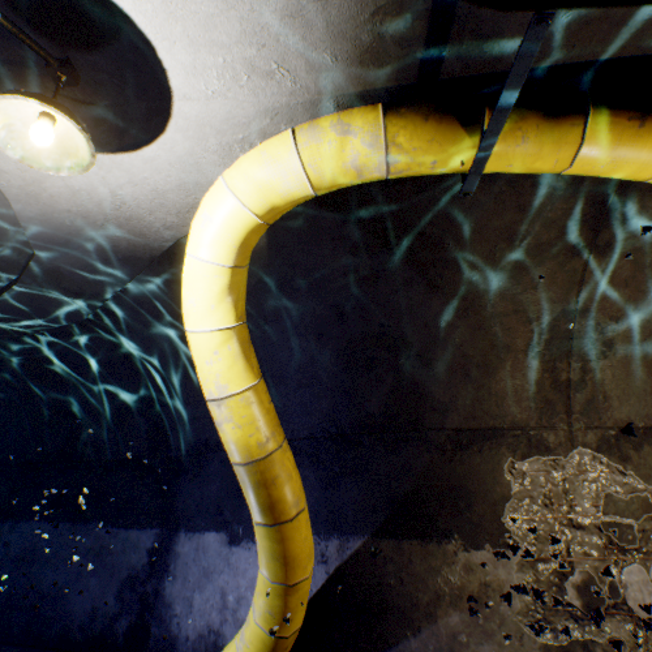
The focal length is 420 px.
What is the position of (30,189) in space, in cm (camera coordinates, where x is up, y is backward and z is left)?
(101, -303, 218)

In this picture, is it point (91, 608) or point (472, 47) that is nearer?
point (472, 47)

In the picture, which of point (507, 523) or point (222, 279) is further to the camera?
point (507, 523)

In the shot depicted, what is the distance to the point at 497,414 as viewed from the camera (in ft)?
12.4

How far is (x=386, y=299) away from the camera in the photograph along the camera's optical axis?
3719 millimetres

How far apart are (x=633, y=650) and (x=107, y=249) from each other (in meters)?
5.38

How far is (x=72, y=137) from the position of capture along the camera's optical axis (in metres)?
2.13

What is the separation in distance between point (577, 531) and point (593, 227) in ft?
8.14

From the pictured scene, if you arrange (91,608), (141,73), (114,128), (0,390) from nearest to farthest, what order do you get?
1. (141,73)
2. (114,128)
3. (91,608)
4. (0,390)

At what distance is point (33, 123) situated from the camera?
2063 mm

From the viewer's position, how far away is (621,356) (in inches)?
147

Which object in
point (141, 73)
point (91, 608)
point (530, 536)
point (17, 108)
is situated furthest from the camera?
point (91, 608)

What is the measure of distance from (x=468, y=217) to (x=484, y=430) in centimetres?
187

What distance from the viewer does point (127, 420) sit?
6321 mm

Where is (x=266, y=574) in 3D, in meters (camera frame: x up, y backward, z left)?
(-1.83, -3.06, 0.44)

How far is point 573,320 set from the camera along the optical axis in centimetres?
367

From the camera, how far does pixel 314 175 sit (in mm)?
2455

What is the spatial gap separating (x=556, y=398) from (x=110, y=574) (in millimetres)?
6255

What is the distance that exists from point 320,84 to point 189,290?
146 cm

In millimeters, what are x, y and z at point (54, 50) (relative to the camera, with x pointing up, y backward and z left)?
(1408, -2101, 1389)

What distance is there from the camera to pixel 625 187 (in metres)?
3.10

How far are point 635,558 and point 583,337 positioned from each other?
1826mm
